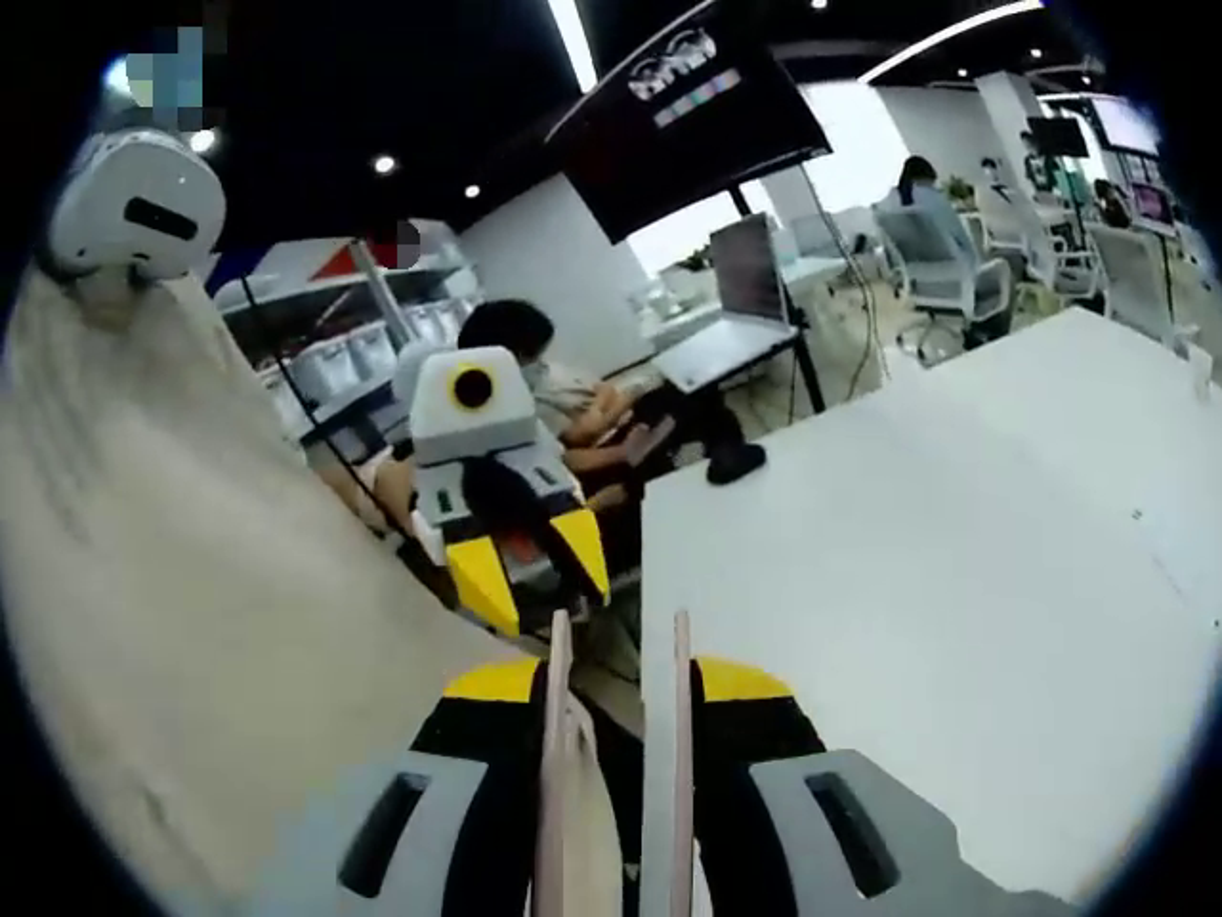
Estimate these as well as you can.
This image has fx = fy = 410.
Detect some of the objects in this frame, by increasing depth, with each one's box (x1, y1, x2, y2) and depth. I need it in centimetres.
- white robot head: [409, 346, 538, 466]; 22.5 cm
- black computer mouse: [706, 443, 766, 485]; 61.4 cm
- silver laptop: [653, 214, 798, 394]; 84.1 cm
- white office chair: [789, 214, 838, 256]; 314.1 cm

